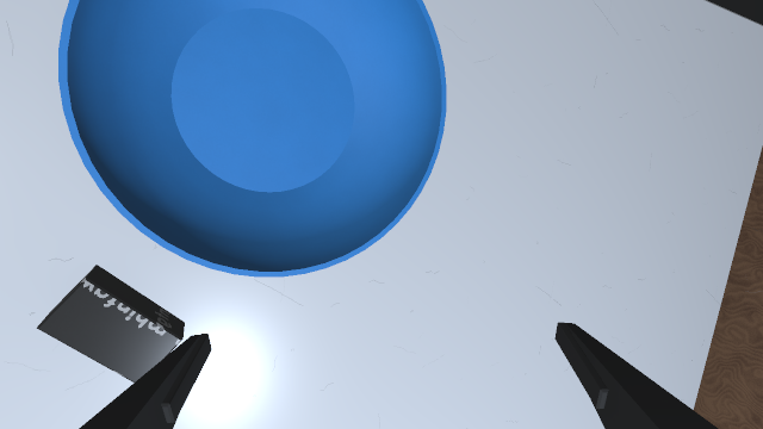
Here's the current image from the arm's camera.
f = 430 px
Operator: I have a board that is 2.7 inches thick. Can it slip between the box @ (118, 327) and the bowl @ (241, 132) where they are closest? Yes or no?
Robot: no
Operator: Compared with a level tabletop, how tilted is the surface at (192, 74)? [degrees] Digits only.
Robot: 0
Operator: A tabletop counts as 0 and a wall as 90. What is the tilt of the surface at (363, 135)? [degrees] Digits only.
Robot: 36
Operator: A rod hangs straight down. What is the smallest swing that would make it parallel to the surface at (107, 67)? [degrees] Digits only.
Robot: 35
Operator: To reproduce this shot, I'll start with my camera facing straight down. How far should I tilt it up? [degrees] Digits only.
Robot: 24
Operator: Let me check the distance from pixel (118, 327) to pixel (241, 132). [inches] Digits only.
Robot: 4.1
